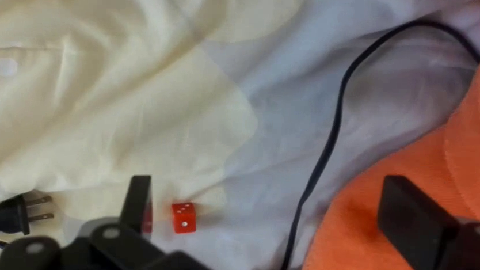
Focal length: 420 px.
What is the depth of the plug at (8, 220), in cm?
28.0
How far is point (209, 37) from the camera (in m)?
0.240
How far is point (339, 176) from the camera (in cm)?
28.2
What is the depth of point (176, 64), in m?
0.245
